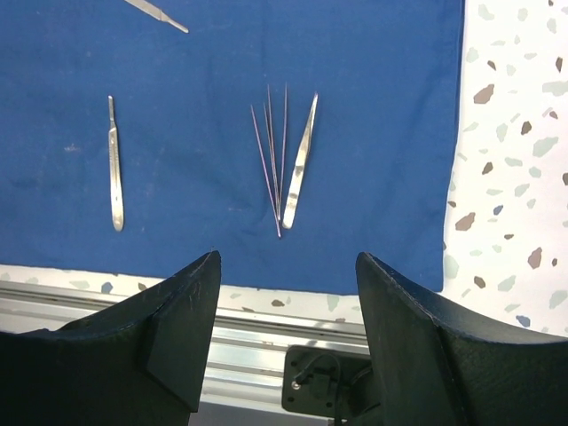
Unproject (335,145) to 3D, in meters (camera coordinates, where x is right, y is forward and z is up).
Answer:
(0.042, 0.336, 0.070)

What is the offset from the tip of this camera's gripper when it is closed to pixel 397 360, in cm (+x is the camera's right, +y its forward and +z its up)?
(3.0, -5.6, -2.0)

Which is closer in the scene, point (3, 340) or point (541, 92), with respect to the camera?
point (3, 340)

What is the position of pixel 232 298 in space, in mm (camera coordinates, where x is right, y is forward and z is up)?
(-62, 369, -85)

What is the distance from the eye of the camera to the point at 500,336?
61 millimetres

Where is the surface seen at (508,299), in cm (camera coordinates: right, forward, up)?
(21.5, 34.0, -8.0)

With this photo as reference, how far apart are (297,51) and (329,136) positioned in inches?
3.36

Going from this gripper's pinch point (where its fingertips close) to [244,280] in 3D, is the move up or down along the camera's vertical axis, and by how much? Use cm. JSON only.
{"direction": "down", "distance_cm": 4.6}

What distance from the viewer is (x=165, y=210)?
360 mm

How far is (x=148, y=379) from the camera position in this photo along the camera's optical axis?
7.5cm

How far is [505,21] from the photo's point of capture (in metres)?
0.311

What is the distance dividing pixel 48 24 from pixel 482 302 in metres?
0.514

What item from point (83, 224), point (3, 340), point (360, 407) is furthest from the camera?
point (83, 224)

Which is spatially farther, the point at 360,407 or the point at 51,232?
the point at 51,232

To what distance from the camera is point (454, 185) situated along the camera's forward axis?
33.3 cm

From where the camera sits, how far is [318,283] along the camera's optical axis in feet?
1.158

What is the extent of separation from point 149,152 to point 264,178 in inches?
4.74

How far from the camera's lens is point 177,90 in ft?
1.120

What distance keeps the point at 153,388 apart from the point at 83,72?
372mm

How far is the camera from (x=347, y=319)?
36.0 cm

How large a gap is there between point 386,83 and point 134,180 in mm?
267

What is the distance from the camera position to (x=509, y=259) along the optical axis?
1.101 ft

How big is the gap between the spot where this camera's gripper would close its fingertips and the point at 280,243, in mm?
203

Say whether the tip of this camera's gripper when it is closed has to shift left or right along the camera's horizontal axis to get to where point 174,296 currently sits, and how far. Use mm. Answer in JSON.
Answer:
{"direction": "left", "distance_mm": 30}

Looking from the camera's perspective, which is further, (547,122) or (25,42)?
(25,42)

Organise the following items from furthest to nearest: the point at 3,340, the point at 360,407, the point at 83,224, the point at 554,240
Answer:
the point at 83,224, the point at 554,240, the point at 360,407, the point at 3,340

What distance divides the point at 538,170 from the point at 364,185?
162mm
